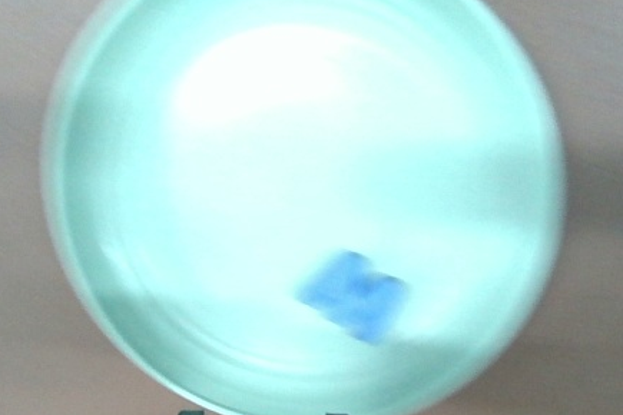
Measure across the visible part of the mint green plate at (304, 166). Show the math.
Actual size ≈ 21.1 cm
Edges: (45, 176), (562, 176)
Apparent size = 562 - 45 = 517 px
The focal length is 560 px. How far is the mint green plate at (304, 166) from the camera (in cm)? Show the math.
Depth = focal length × actual size / apparent size = 560 × 21.1 / 517 = 22.9 cm
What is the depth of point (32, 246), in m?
0.268
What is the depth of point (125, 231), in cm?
25.0
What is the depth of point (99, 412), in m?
0.292
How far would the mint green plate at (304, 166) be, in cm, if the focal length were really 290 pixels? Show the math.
Depth = focal length × actual size / apparent size = 290 × 21.1 / 517 = 11.8 cm
